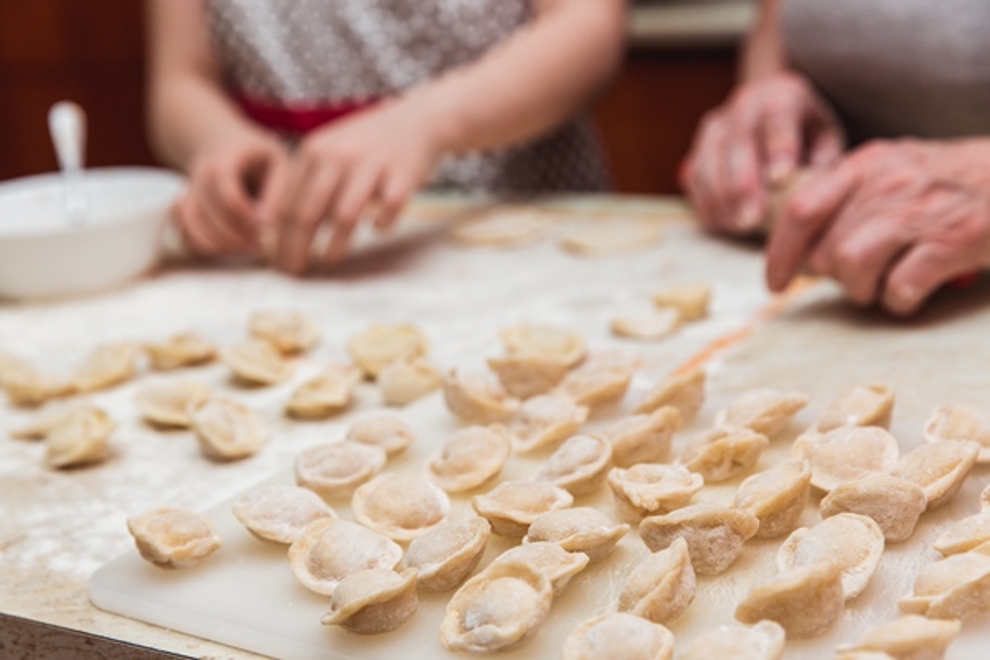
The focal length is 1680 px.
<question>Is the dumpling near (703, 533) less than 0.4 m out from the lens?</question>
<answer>No</answer>
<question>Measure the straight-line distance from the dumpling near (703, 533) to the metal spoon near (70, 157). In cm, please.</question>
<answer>In the real scene, the dumpling near (703, 533) and the metal spoon near (70, 157) are separated by 61.1 cm, point to point.</answer>
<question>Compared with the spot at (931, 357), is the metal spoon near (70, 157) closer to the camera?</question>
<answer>No</answer>
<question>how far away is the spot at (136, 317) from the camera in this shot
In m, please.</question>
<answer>The camera sees the spot at (136, 317) at a depth of 1.092 m.</answer>
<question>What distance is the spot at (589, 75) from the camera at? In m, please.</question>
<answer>From where the picture was taken, the spot at (589, 75) is about 1.275 m away.</answer>
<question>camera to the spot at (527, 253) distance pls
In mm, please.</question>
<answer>In camera coordinates, the spot at (527, 253) has a depth of 1161 mm.</answer>
